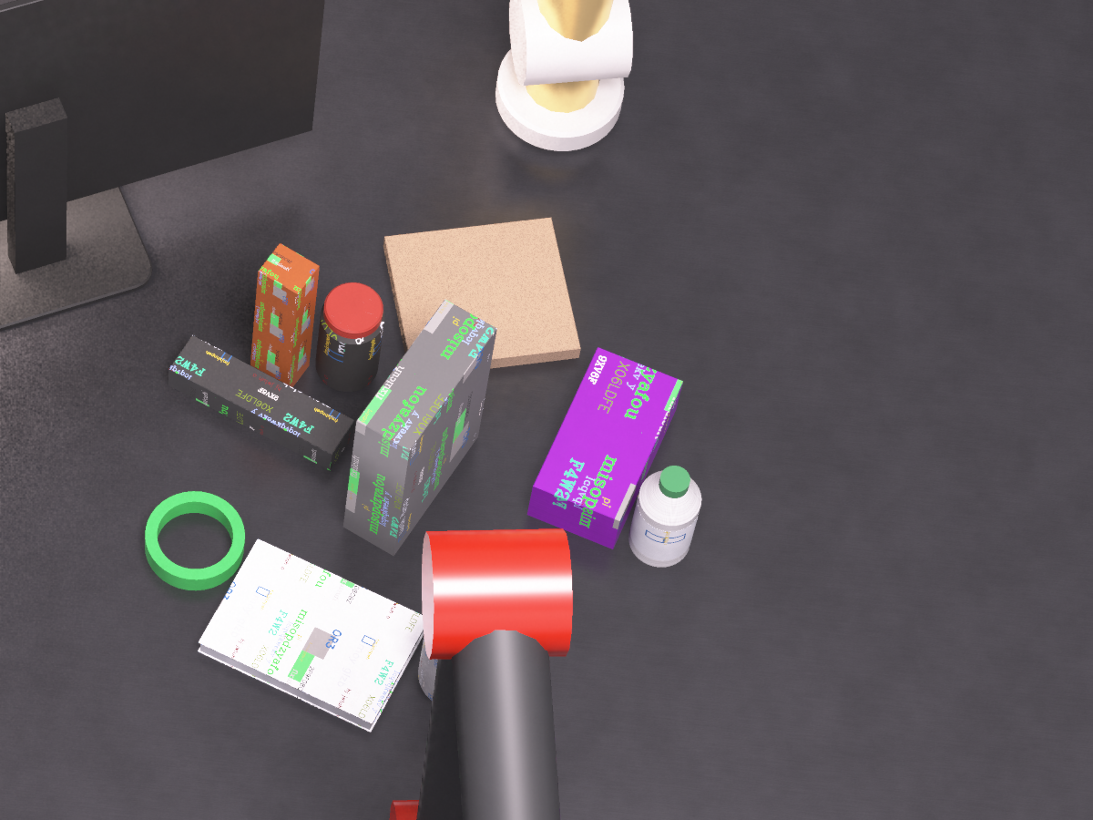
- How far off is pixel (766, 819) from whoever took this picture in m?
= 4.4
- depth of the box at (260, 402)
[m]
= 4.5
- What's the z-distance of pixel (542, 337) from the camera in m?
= 4.6
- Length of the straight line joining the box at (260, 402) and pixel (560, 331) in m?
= 0.3
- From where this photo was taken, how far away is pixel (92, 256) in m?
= 4.6
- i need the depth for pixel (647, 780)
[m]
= 4.4
